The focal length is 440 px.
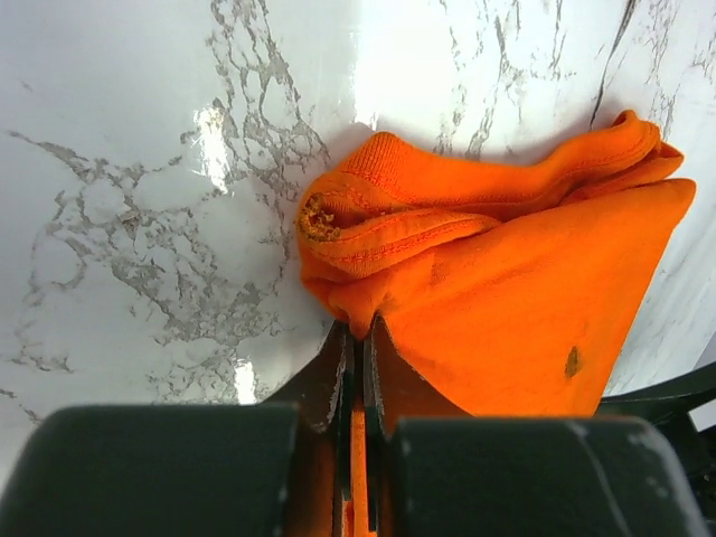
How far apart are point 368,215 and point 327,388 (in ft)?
0.19

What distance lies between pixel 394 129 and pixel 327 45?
0.03 meters

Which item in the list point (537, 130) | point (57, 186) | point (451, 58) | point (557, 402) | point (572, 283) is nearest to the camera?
point (57, 186)

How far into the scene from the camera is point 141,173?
3.70 inches

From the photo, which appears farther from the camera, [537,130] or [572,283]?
[572,283]

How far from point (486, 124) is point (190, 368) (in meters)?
0.12

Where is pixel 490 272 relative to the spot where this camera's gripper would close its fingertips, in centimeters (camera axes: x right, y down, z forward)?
(4.6, -1.8, 0.6)

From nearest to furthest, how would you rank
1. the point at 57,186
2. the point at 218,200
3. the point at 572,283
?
the point at 57,186 → the point at 218,200 → the point at 572,283

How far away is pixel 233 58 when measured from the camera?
0.09m

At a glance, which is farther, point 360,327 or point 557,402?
point 557,402

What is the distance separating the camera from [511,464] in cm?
3.1

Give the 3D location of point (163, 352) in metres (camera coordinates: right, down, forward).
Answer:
(-0.054, 0.022, 0.117)

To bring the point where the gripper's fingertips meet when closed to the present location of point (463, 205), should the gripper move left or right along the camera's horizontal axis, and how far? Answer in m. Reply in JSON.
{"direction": "right", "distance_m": 0.036}

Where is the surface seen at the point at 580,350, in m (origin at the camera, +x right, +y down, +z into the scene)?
(0.109, 0.041, 0.221)

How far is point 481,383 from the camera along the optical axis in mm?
188

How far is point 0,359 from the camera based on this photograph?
0.310 feet

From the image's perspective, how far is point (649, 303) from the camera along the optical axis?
365mm

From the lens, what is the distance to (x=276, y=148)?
0.11 metres

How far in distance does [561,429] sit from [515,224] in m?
0.13

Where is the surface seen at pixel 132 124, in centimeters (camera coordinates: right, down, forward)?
(-4.7, -3.0, 8.9)

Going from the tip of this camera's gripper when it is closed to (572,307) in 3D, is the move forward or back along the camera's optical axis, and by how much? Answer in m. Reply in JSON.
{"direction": "forward", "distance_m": 0.050}

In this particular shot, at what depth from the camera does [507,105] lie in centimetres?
15.1

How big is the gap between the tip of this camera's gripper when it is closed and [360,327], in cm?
2.4

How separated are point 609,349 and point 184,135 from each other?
0.23 metres

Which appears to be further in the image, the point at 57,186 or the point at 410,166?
the point at 410,166

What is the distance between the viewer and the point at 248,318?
129mm

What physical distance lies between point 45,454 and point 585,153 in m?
0.19
